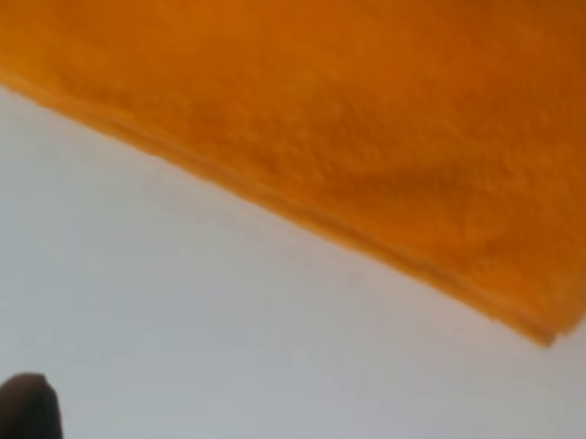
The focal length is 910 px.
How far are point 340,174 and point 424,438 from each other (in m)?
0.073

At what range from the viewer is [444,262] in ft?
0.770

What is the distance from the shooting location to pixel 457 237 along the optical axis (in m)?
0.233

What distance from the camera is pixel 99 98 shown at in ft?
0.821

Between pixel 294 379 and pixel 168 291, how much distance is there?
42 mm

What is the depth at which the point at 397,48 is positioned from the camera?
23.3cm

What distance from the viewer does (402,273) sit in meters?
0.244

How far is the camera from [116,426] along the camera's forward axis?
0.259 m

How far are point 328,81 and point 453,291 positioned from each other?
6.4 cm

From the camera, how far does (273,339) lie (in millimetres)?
250

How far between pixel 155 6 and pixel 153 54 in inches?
0.50

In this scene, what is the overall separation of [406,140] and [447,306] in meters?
0.045

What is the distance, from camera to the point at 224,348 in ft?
0.829

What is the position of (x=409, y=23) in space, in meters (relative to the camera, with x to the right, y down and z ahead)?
(0.030, -0.050, 0.231)

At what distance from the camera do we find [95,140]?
0.843 ft

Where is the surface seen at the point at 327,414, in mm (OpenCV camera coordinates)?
(9, 52, 249)

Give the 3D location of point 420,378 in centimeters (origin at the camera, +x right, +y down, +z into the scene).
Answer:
(3.4, 4.2, 24.4)

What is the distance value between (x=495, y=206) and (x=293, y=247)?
0.055 m
